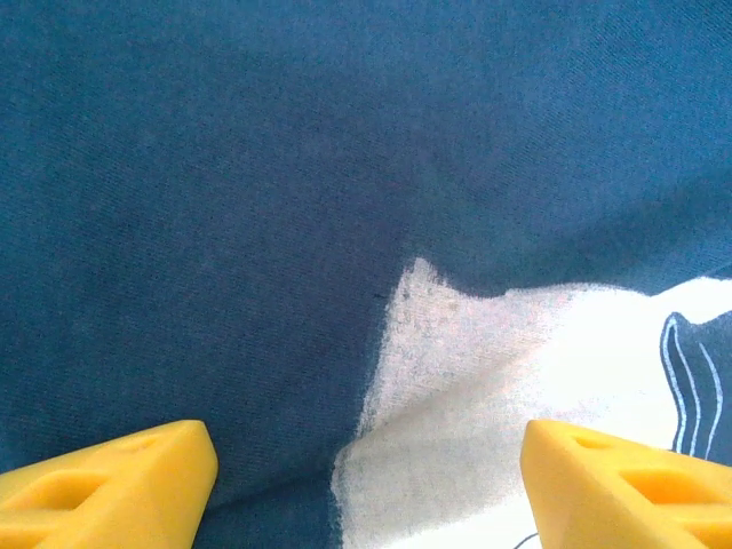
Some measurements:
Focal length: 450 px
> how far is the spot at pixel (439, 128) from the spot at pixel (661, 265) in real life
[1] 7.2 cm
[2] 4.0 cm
1
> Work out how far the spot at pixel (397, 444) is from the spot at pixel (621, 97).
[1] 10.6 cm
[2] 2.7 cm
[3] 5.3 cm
1
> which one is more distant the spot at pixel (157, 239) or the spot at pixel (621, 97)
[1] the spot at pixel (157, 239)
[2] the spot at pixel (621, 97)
2
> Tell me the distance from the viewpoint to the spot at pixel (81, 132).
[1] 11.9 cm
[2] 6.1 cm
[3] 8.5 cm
3
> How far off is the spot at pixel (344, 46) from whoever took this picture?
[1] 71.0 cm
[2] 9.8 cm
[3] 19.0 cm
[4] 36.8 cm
2
